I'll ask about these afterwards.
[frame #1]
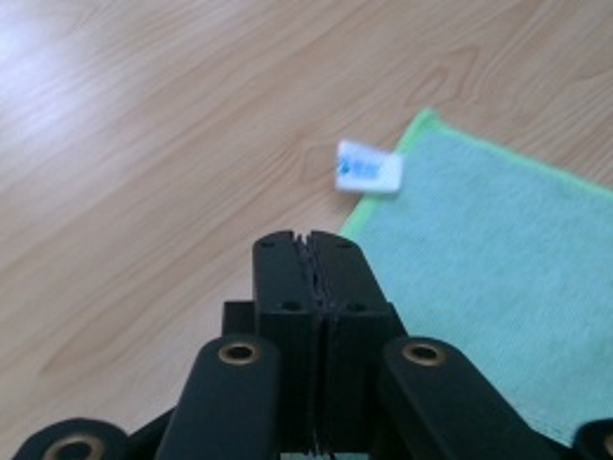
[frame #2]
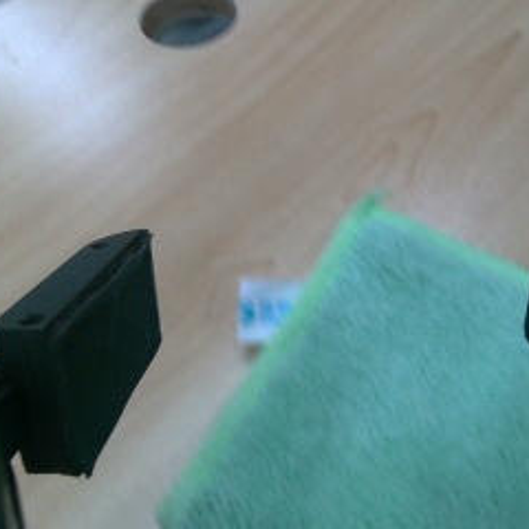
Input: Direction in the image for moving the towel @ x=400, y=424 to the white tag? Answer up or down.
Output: up
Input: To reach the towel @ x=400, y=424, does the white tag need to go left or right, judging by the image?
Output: right
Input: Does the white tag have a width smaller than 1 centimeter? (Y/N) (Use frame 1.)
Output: N
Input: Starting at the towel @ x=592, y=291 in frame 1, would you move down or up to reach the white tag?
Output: up
